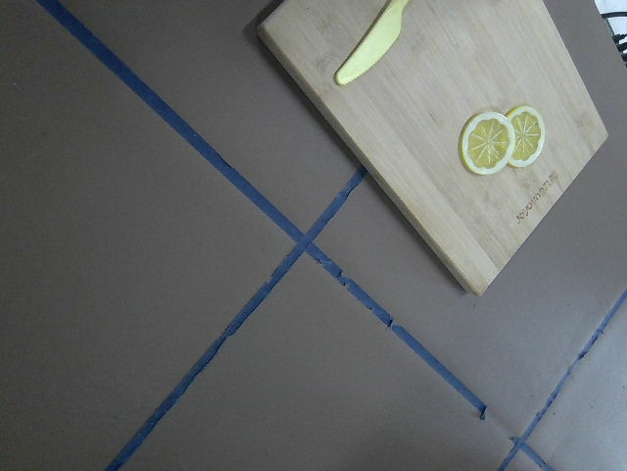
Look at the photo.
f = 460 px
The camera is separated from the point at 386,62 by 38 cm.
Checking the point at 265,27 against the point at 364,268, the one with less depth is the point at 265,27.
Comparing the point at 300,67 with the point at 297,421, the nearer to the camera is the point at 300,67.
